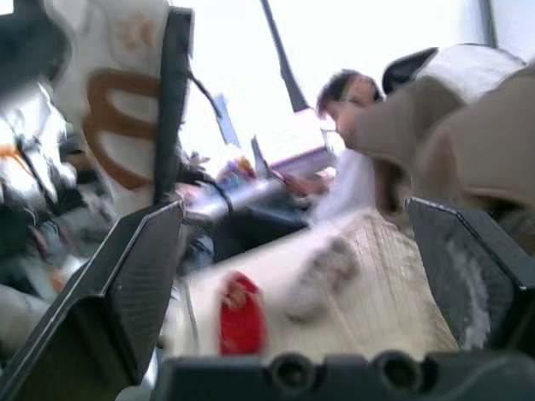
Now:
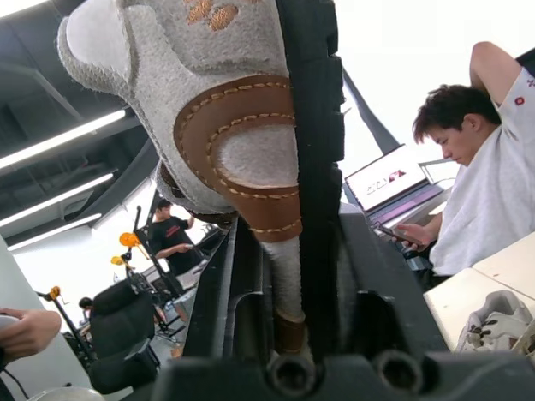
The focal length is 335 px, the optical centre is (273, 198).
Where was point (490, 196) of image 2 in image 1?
[365, 169]
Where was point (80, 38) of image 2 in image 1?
moved
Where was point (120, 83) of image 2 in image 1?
moved
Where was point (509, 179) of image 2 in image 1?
hidden
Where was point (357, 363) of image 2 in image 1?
on the gripper
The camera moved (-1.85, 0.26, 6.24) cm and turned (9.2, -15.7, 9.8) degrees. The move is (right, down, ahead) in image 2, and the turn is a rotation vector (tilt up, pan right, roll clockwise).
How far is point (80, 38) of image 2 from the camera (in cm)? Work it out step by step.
Match in image 1: it moved, so can't triangulate
Depth by eye ≈ 7.6 cm
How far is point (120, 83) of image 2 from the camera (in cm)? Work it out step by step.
Match in image 1: it moved, so can't triangulate
Depth by eye ≈ 7.5 cm
